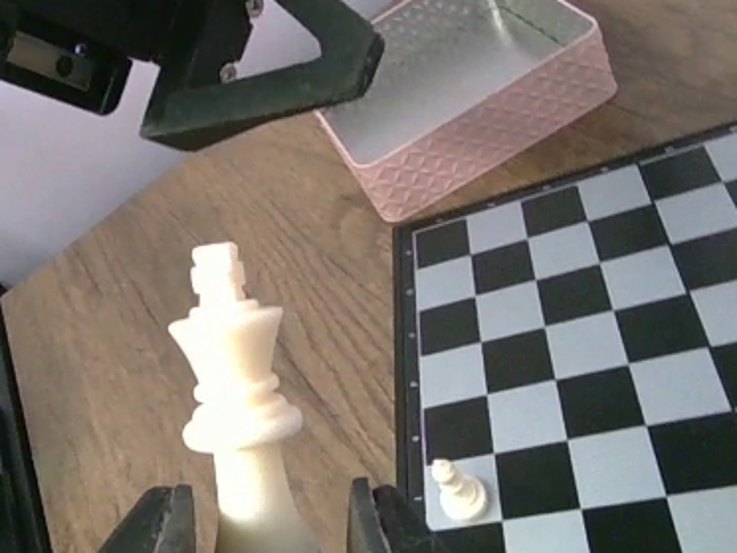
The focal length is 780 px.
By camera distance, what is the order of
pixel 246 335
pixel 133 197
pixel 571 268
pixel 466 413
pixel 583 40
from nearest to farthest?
pixel 246 335 < pixel 466 413 < pixel 571 268 < pixel 583 40 < pixel 133 197

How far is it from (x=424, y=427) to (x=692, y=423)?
0.113m

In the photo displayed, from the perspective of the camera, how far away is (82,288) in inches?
24.65

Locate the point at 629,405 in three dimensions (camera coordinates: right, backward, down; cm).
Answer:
(10.8, -34.5, 5.4)

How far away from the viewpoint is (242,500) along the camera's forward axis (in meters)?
0.084

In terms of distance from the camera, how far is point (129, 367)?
1.729 ft

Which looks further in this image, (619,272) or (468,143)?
(468,143)

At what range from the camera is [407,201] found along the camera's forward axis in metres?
0.503

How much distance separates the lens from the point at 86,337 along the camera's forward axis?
0.573 metres

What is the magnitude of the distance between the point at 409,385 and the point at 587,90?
0.230 metres

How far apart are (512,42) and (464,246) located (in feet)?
0.763

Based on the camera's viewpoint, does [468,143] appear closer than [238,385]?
No

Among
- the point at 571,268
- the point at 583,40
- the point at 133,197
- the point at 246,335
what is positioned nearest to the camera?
the point at 246,335

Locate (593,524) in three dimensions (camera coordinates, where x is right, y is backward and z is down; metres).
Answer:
(0.086, -0.317, 0.096)

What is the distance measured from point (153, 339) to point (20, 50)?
1.202 feet

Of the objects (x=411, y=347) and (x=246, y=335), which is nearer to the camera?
(x=246, y=335)

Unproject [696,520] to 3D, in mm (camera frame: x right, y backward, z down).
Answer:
(119, -305, 89)

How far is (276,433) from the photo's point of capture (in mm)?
84

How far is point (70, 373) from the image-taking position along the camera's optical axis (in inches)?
21.67

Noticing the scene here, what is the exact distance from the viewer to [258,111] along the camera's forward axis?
7.43 inches

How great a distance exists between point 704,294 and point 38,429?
424mm

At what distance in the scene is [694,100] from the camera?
1.569ft

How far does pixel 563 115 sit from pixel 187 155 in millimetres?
402
